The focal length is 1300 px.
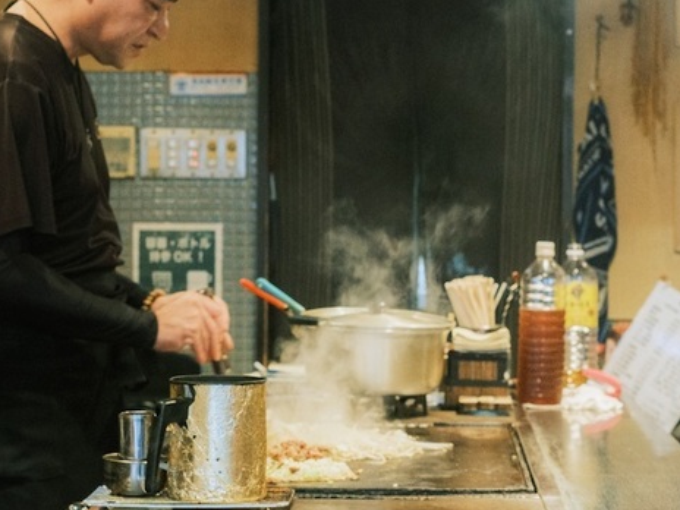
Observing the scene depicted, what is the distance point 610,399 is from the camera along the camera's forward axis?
3139mm

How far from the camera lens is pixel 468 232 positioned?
4731mm

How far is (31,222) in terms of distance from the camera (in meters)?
2.43

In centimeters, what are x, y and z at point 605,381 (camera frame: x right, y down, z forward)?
(71, 34, 341)

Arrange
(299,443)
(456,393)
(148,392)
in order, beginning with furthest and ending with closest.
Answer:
(148,392) → (456,393) → (299,443)

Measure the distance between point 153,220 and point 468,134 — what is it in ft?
3.85

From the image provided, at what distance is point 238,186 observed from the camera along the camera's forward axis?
4.62m

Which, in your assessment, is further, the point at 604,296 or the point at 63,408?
the point at 604,296

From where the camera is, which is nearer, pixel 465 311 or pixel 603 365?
pixel 465 311

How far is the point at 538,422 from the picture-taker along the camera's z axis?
2.86 m

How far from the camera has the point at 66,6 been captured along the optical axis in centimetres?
269

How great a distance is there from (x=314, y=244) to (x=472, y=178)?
0.63 meters

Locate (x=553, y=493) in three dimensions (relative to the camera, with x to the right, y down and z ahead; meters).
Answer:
(0.34, 0.38, 2.07)

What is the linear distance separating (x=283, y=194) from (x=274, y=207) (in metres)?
0.06

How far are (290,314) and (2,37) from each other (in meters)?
0.84

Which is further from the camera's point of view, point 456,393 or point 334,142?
point 334,142

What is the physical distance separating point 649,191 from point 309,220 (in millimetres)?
1226

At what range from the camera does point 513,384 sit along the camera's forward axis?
11.7 ft

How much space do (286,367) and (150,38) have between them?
966 mm

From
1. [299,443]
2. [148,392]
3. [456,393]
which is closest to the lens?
[299,443]

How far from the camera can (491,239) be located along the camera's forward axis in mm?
4718

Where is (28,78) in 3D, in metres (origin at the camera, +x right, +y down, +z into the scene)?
(-0.59, -0.34, 2.52)

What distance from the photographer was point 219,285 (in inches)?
183
